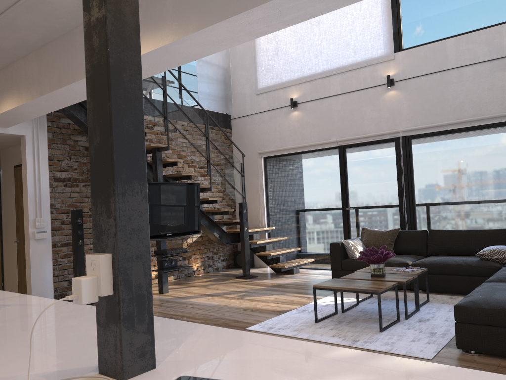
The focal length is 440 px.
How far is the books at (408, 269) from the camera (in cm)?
466.1
